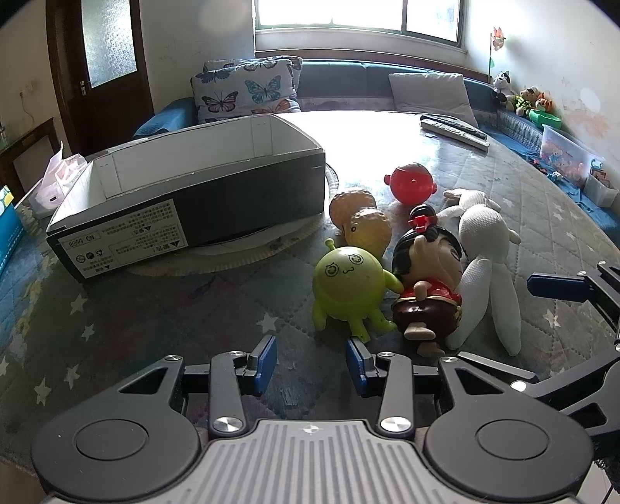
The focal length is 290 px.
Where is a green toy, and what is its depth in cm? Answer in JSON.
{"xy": [349, 280], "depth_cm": 17.1}
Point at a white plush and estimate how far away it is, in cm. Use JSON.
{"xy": [485, 237], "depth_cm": 20.0}
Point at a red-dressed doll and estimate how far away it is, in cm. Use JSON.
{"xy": [427, 256], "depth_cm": 17.5}
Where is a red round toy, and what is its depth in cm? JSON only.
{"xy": [412, 184], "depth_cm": 27.9}
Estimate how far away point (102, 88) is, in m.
1.467
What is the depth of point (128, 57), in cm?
143.8
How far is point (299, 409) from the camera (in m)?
0.158
